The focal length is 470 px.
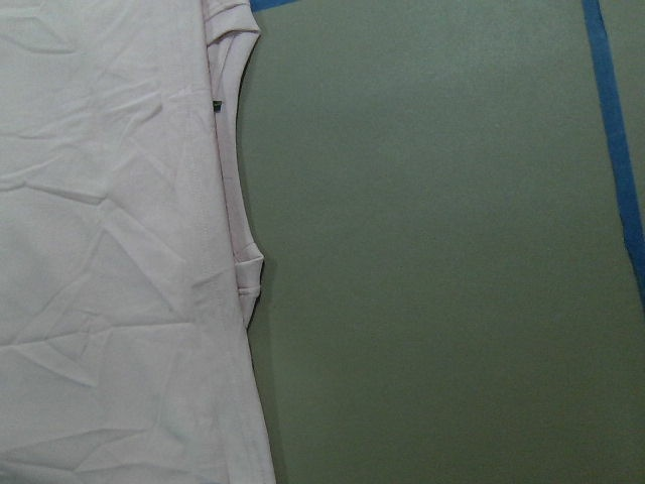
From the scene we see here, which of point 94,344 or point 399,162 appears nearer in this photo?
point 399,162

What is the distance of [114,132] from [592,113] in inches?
12.18

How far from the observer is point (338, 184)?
292mm

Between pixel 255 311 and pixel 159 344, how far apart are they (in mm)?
70

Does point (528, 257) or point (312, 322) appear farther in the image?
point (312, 322)

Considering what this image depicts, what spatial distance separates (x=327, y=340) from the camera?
284 mm

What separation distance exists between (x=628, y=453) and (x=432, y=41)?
0.254m

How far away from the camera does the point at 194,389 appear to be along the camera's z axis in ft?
0.983

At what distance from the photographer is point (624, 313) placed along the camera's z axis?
0.810ft

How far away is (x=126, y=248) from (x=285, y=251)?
4.55 inches

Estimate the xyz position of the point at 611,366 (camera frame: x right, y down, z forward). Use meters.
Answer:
(0.152, 0.067, 0.246)

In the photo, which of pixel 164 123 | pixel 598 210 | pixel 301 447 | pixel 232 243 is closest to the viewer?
pixel 598 210

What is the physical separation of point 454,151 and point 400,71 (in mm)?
62

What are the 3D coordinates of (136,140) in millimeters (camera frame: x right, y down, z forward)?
(-132, -70, 329)

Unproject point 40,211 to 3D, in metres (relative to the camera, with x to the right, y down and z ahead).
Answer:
(-0.209, -0.022, 0.343)

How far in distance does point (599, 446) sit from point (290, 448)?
6.69 inches

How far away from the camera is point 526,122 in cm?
26.8

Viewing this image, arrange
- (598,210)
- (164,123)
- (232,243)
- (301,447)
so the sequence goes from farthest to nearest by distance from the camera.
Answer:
(164,123) > (232,243) > (301,447) > (598,210)

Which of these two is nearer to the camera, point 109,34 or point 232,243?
point 232,243

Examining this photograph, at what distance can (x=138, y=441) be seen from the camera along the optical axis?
1.003 feet

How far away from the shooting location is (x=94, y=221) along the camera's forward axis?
331 mm

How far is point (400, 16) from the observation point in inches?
11.54

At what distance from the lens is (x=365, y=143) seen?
0.290m
